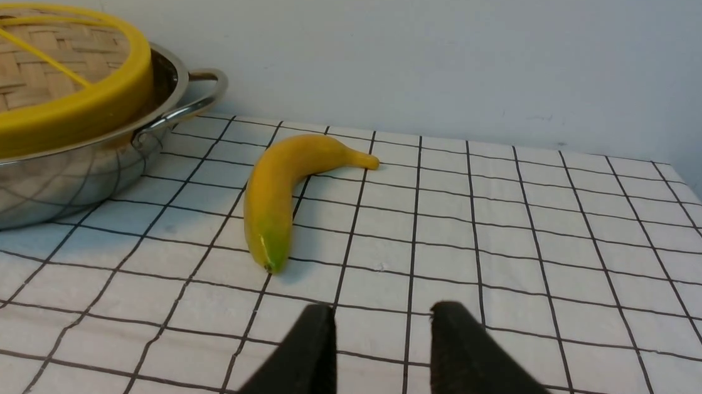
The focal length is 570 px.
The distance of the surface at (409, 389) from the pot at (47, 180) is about 25.9 cm.
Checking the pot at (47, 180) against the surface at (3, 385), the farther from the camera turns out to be the pot at (47, 180).
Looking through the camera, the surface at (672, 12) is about 48.7 cm away.
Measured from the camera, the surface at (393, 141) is 56.0 cm away.
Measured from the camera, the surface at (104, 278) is 36.6 cm away.
